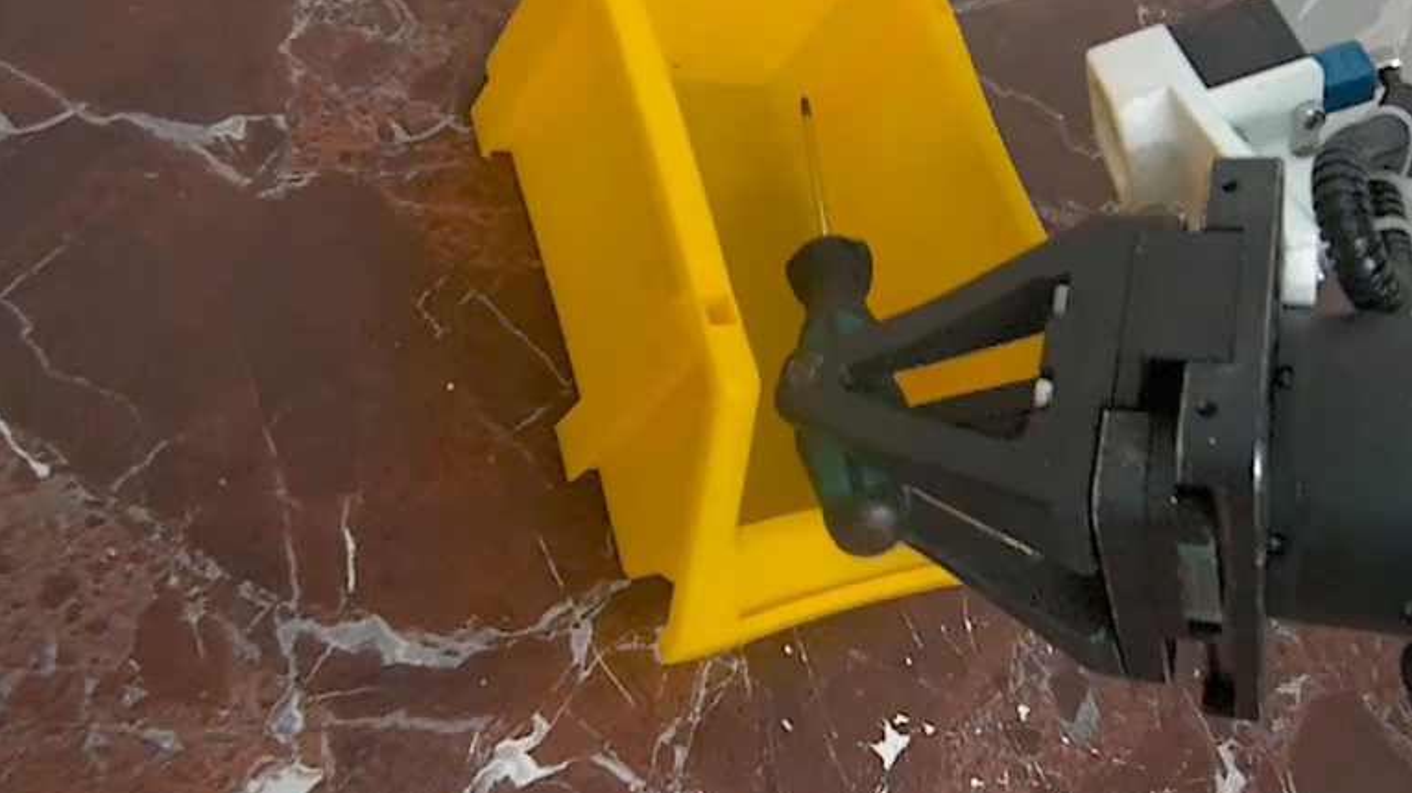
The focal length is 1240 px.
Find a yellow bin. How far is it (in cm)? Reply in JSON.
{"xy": [639, 126], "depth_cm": 27.4}
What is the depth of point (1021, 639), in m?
0.378
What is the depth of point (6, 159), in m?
0.268
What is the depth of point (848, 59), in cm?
38.4
